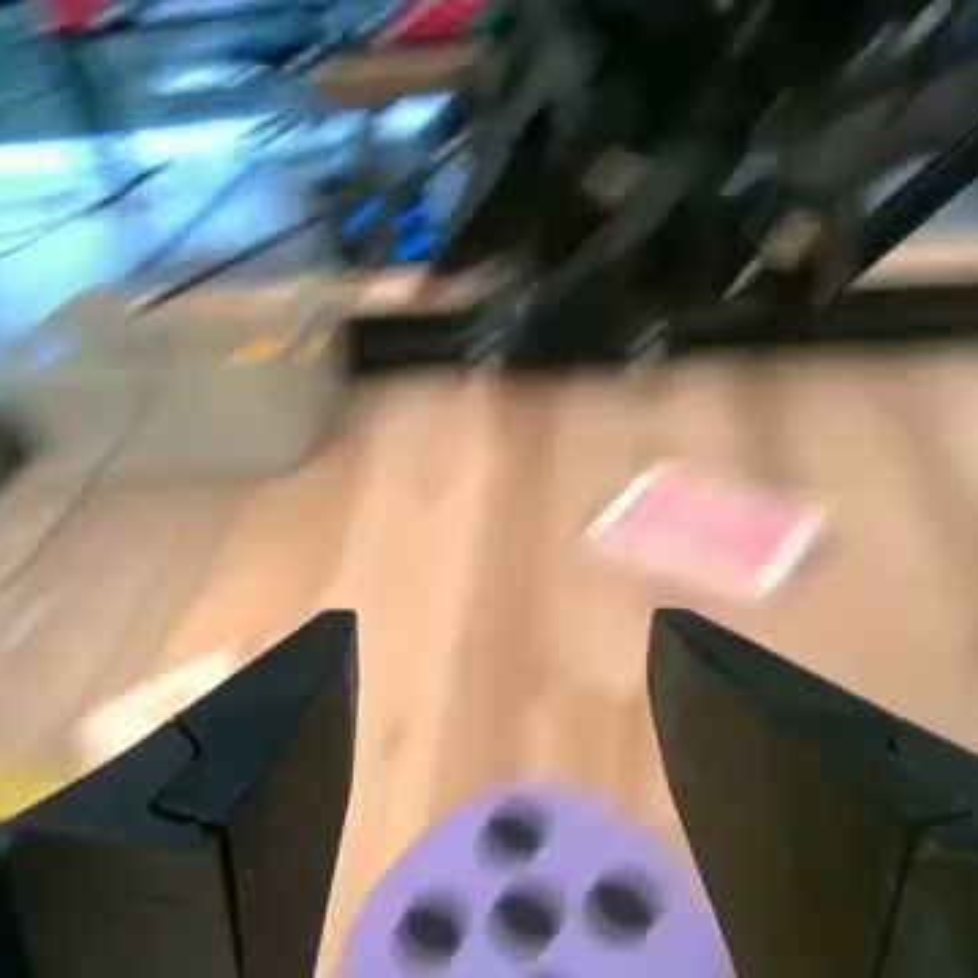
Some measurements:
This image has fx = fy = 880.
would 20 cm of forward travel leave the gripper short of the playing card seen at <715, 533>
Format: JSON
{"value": true}
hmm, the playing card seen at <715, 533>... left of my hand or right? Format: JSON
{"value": "right"}
